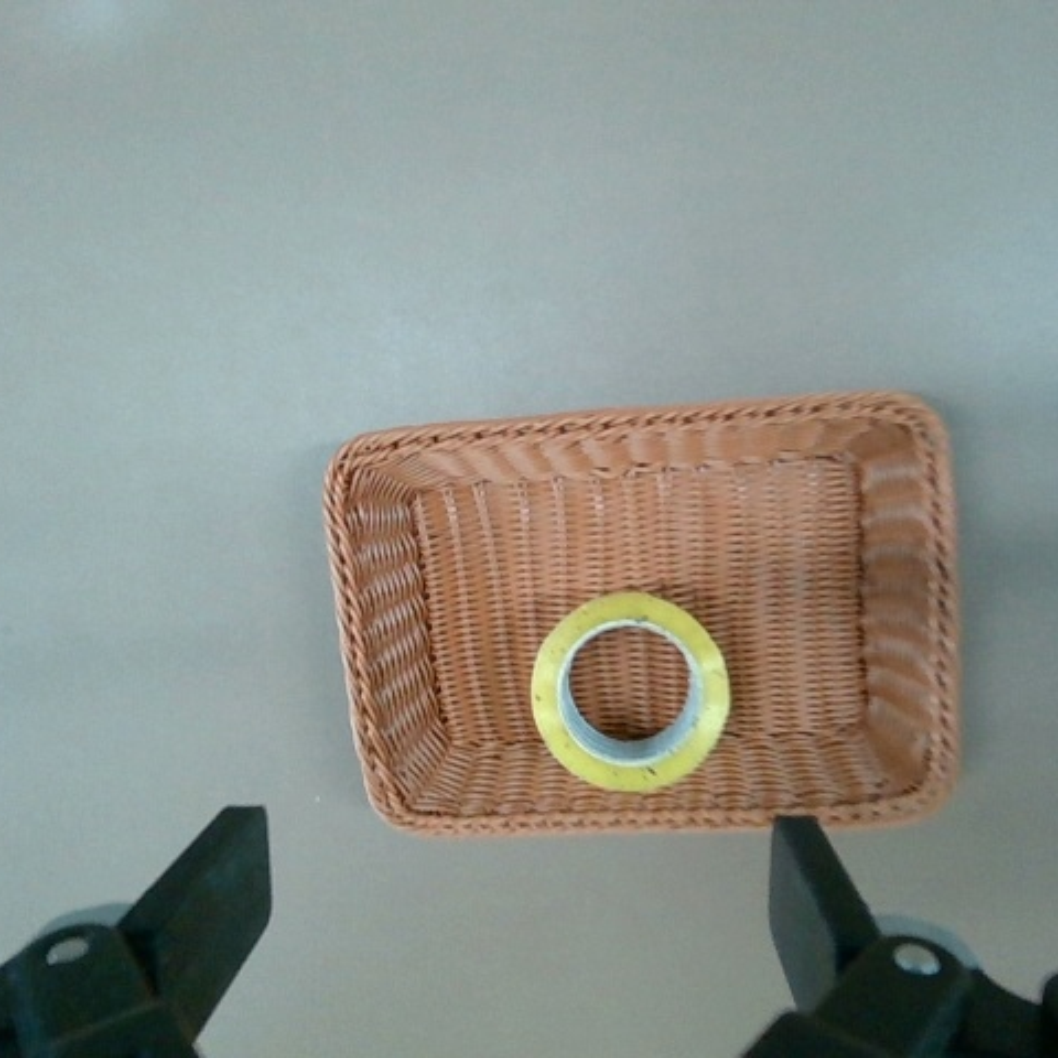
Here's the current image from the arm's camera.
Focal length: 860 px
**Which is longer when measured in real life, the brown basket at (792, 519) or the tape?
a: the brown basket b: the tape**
a

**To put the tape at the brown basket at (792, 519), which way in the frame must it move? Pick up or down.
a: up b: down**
a

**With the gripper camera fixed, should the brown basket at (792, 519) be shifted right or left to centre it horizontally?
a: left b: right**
a

